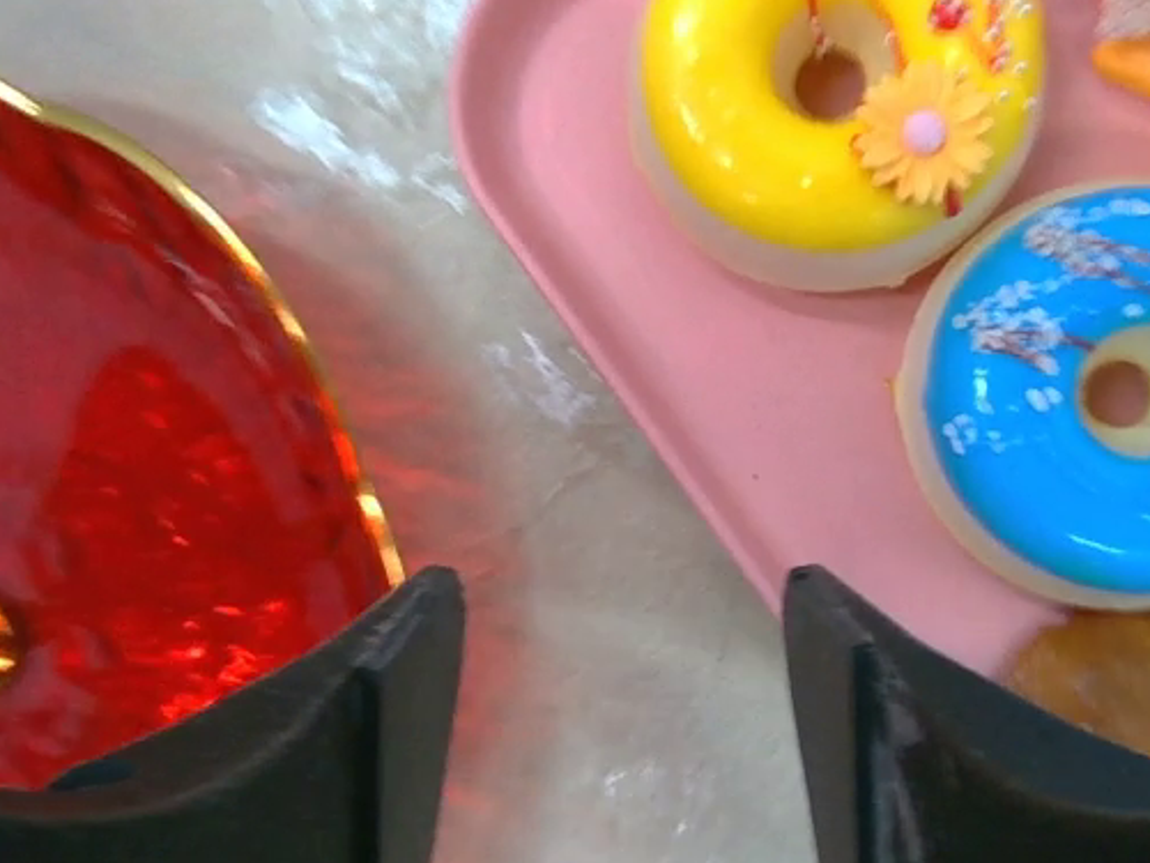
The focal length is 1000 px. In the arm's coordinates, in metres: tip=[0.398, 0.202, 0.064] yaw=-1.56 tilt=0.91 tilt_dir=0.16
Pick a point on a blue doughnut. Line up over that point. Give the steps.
Blue doughnut: at (1135, 383)
Spot straight below the gripper: (669, 558)
Gap right in the image ≈ 0.079 m
Gap up in the image ≈ 0.031 m
Image right, in the arm's axes = (cos(yaw), sin(yaw)) = (cos(-1.56), sin(-1.56)) = (0.011, -1.000)
Image up, in the arm's axes = (-sin(yaw), cos(yaw)) = (1.000, 0.011)
Move = gap right × image right + gap up × image up = 0.079 × (0.011, -1.000) + 0.031 × (1.000, 0.011) = (0.032, -0.079) m
Target = tip + move = (0.398, 0.202) + (0.032, -0.079) = (0.430, 0.123) m
Distance to move = √(0.032² + (-0.079)²) = 0.085 m
Lined up before the move (within 0.02 m)? 0.085 ≥ 0.02, so no
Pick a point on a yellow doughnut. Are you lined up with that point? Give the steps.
Yellow doughnut: at (836, 86)
Spot straight below the gripper: (669, 558)
Gap right in the image ≈ 0.031 m
Gap up in the image ≈ 0.084 m
Image right, in the arm's axes = (cos(yaw), sin(yaw)) = (cos(-1.56), sin(-1.56)) = (0.011, -1.000)
Image up, in the arm's axes = (-sin(yaw), cos(yaw)) = (1.000, 0.011)
Move = gap right × image right + gap up × image up = 0.031 × (0.011, -1.000) + 0.084 × (1.000, 0.011) = (0.084, -0.030) m
Target = tip + move = (0.398, 0.202) + (0.084, -0.030) = (0.482, 0.172) m
Distance to move = √(0.084² + (-0.030)²) = 0.089 m
Lined up (within 0.02 m)? 0.089 ≥ 0.02, so no
